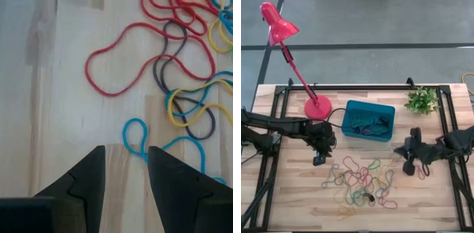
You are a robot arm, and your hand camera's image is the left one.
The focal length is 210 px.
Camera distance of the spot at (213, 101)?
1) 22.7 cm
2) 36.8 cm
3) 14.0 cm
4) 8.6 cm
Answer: 1
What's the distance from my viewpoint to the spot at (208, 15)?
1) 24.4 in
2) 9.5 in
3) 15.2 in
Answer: 2
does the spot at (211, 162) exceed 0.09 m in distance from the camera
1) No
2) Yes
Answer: 2
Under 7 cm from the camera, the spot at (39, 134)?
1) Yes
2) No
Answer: 2
